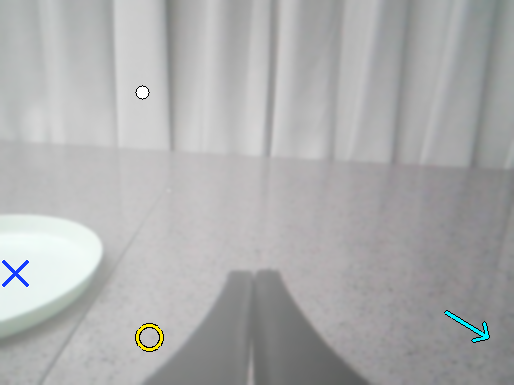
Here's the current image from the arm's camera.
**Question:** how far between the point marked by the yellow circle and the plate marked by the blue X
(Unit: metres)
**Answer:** 0.143 m

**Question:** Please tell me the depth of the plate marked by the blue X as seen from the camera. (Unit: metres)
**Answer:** 0.376 m

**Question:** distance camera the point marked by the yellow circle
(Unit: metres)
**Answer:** 0.315 m

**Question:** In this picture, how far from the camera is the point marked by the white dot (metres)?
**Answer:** 0.729 m

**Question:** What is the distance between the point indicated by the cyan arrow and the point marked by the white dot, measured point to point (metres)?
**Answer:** 0.591 m

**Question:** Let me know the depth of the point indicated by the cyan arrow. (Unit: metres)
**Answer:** 0.342 m

